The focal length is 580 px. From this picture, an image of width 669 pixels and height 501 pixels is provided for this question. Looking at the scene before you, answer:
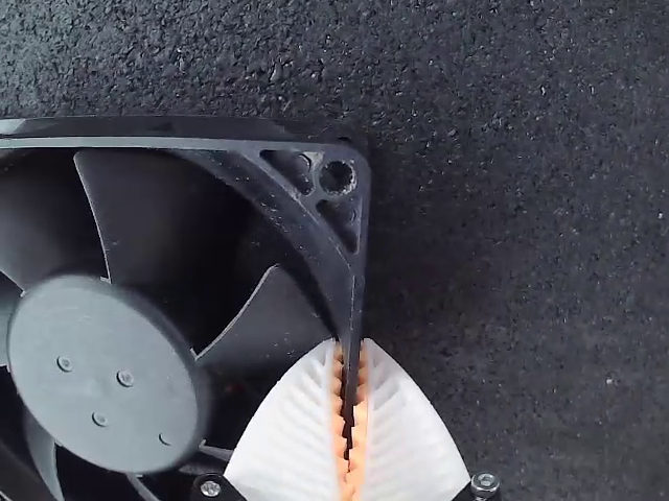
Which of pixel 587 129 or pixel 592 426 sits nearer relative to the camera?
pixel 587 129

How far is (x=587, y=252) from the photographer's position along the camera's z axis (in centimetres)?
11.3

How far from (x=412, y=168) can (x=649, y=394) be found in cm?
8.5

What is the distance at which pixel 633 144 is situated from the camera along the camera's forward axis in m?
0.10

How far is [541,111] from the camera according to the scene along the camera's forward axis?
10.4 centimetres

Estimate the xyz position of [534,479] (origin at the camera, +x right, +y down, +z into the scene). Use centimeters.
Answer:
(5.1, 5.8, 13.5)

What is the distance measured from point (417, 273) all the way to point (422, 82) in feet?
0.13

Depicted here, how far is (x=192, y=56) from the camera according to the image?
0.10m

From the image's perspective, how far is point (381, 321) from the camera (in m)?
0.12

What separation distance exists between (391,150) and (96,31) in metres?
0.07

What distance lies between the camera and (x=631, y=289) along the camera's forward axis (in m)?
0.12

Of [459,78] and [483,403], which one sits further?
[483,403]

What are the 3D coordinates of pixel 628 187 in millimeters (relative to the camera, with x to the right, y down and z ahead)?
(61, -16, 107)

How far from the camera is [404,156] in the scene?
0.11m

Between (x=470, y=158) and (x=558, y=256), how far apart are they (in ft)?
0.09

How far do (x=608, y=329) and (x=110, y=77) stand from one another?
123 mm

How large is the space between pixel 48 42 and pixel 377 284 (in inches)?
3.60

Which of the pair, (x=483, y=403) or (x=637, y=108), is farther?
(x=483, y=403)

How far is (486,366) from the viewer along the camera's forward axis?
0.12 meters

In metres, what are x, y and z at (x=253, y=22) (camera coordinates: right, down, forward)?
(-0.017, -0.047, 0.101)

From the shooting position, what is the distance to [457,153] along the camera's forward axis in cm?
10.8
